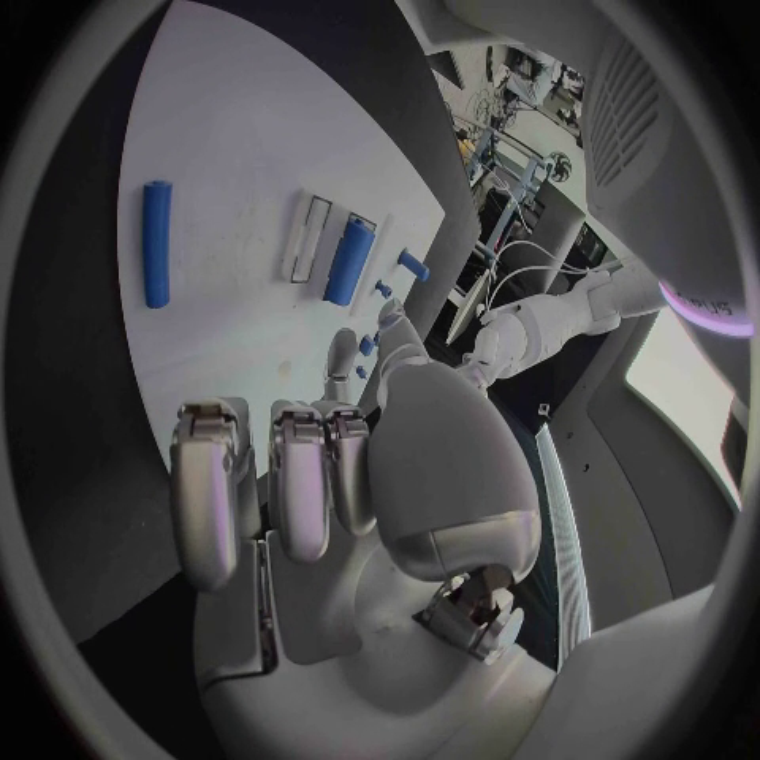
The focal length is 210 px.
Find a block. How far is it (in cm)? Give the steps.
Position in the image: (350, 262)
Endpoints: (335, 255), (363, 266)
Apparent size = √((363 - 335)² + (266 - 255)²) = 30 px
Real size ≈ 2.5 cm
Depth = focal length · real size / apparent size = 210 · 2.5 / 30 = 17.5 cm
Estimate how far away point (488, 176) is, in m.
1.134
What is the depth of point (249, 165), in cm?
8.5
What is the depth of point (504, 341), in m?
0.329
